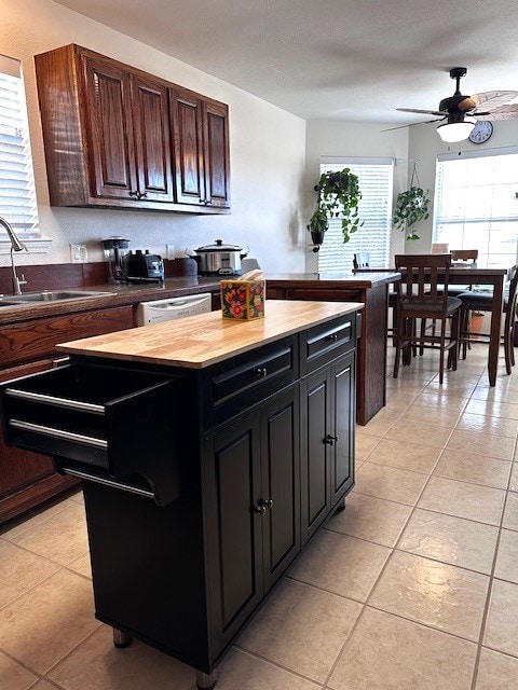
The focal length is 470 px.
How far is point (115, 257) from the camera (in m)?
3.057
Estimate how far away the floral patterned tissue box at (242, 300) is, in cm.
168.1
